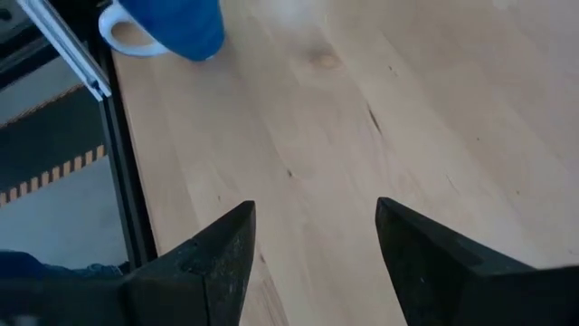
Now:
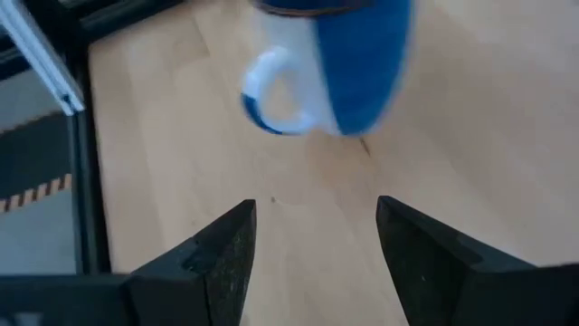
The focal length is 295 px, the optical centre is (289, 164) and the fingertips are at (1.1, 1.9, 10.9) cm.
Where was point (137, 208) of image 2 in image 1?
[169, 184]
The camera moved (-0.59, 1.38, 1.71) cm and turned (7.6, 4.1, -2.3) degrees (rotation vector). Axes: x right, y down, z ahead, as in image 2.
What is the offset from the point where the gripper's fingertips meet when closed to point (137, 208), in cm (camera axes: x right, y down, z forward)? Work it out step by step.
Same point in image 1: (169, 184)
Lens distortion: small
With the camera's turn undone = (169, 184) rotated by (-7.6, -4.1, 2.3) degrees = (140, 220)
Shift in y = 220 - 208 = 12 px
Pixels from centre = 220 - 164 = 56 px
Depth = (focal length × move down - pixels from centre × move ahead) / shift = (295 × 1.38 - 56 × 1.71) / 12 = (407.1 - 95.76) / 12 = 311.34 / 12 = 25.9 cm
Right of the camera = (x - centre x) × depth / focal length = (137 - 289) × 25.9 / 295 = -13.3 cm
Down from the camera = (y - centre y) × depth / focal length = (208 - 164) × 25.9 / 295 = 3.9 cm
From the fingertips = (right, down, depth) - fingertips = (-13.3, 3.9, 25.9) - (1.1, 1.9, 10.9) = (-14.4, 2.0, 15.0) cm
Between the fingers? no
